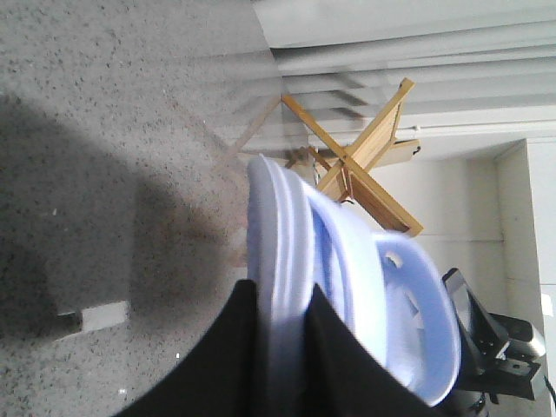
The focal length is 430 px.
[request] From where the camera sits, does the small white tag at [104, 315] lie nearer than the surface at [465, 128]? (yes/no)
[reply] Yes.
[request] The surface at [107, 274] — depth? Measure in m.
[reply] 0.270 m.
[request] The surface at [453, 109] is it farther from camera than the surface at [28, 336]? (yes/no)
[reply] Yes.
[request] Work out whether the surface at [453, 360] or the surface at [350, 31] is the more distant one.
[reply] The surface at [350, 31].
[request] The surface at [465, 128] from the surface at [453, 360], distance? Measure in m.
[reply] 1.283 m.
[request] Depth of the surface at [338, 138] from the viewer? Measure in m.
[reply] 1.457 m.
